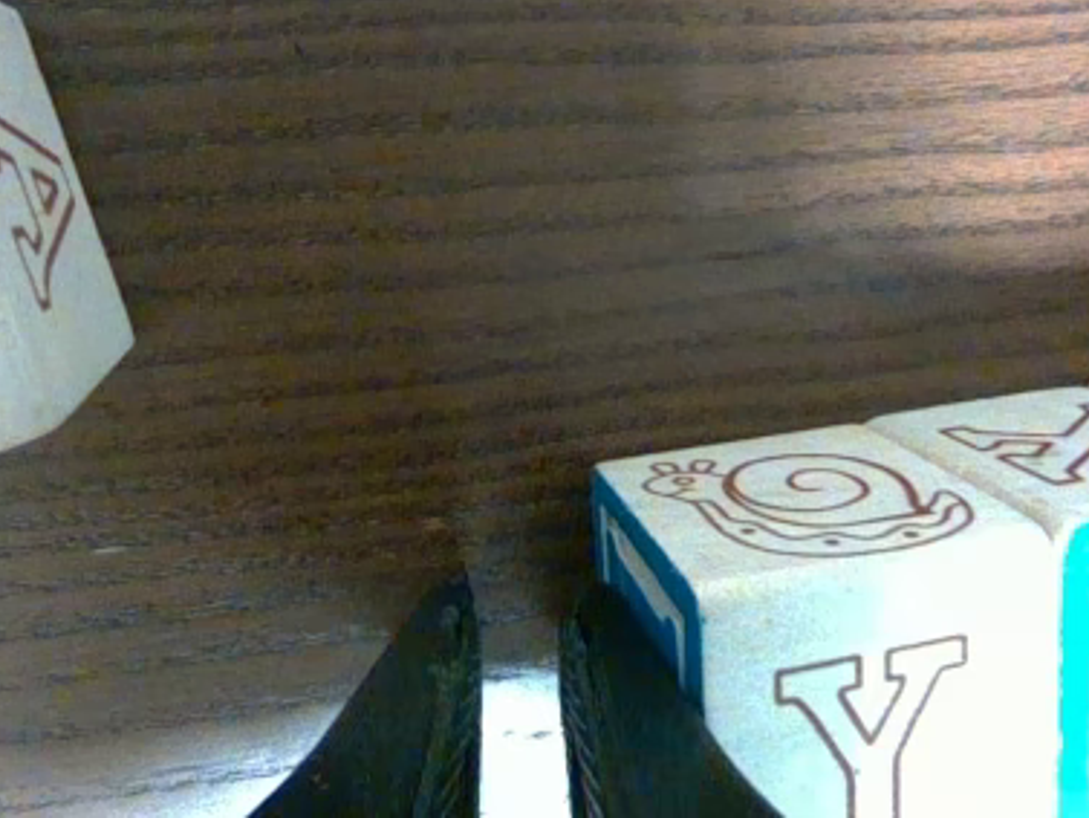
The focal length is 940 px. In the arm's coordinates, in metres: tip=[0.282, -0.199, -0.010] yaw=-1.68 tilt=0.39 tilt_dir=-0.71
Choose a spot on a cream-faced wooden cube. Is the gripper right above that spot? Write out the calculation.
Cream-faced wooden cube: at (833, 582)
Spot straight below the gripper: (504, 616)
Error right in the image: about 0.018 m
Error up in the image: about 0.016 m
Image right, in the arm's axes = (cos(yaw), sin(yaw)) = (cos(-1.68), sin(-1.68)) = (-0.109, -0.994)
Image up, in the arm's axes = (-sin(yaw), cos(yaw)) = (0.994, -0.109)
Move = error right * image right + error up * image up = 0.018 * (-0.109, -0.994) + 0.016 * (0.994, -0.109) = (0.014, -0.020) m
New position = tip + move = (0.282, -0.199) + (0.014, -0.020) = (0.296, -0.219) m
Distance to move = sqrt(0.014^2 + (-0.020)^2) = 0.024 m
Lined up (within 0.02 m)? 0.024 >= 0.02, so no
